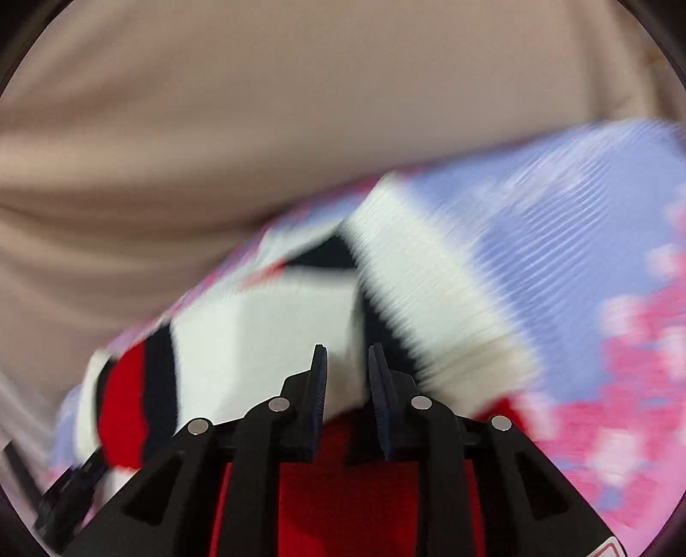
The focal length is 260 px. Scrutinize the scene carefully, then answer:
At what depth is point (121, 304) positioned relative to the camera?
0.288 m

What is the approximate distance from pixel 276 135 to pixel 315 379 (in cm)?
16.6

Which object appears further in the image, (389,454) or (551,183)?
(551,183)

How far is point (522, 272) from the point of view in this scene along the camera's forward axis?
14.3cm

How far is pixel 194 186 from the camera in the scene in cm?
17.9

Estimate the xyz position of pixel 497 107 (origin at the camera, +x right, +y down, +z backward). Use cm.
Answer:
(13.8, -16.2, -16.8)

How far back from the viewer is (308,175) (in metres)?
0.204

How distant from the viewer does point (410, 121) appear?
0.177 meters

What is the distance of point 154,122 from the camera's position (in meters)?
0.125

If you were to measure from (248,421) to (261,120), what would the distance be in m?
0.182

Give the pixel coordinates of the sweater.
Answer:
(257, 326)

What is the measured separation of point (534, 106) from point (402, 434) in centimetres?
29.4

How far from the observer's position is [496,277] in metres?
0.150

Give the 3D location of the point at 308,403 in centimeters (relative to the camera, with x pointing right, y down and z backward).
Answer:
(-1.2, 4.0, -8.4)

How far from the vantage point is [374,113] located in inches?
6.62

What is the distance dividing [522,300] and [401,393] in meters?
0.104

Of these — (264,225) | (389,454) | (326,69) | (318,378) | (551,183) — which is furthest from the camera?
(264,225)

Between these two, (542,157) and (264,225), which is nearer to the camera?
(542,157)
